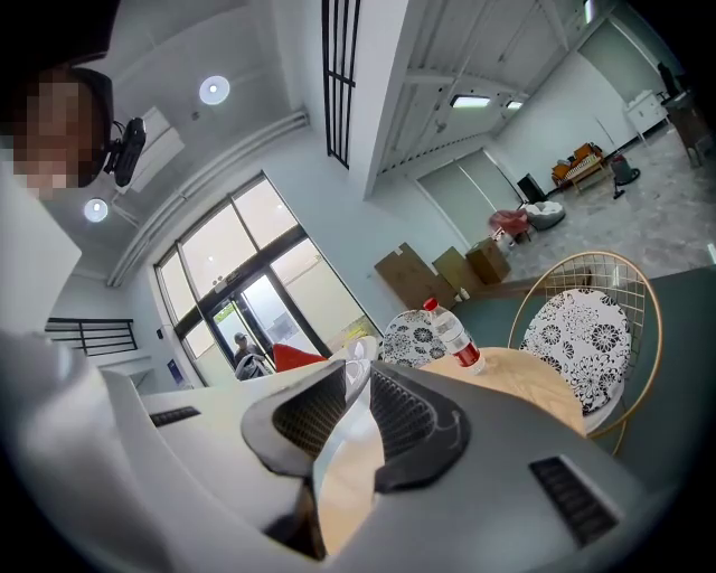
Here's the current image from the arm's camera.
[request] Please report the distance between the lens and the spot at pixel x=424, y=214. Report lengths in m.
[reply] The camera is 2.87 meters from the spot at pixel x=424, y=214.
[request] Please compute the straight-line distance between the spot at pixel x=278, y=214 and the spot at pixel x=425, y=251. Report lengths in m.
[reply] My estimate is 2.80 meters.
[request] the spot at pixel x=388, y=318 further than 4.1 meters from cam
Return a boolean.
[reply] false
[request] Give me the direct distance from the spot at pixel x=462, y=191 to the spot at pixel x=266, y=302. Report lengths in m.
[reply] That's roughly 4.51 meters.
